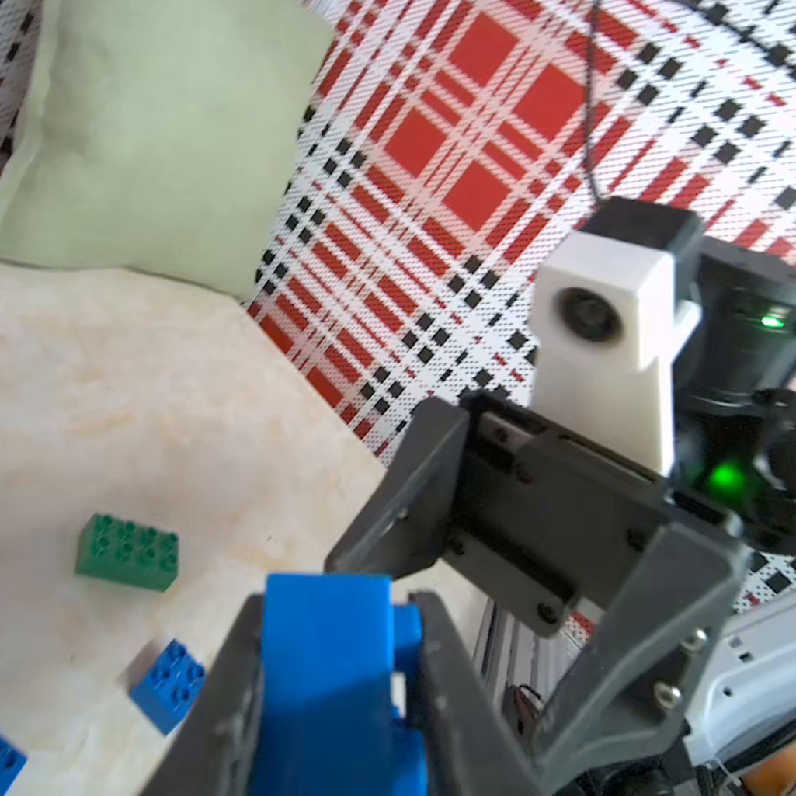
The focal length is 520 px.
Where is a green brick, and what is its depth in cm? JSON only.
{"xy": [127, 550], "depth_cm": 34.9}
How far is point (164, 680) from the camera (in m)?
0.30
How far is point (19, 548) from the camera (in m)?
0.33
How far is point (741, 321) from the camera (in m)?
0.20
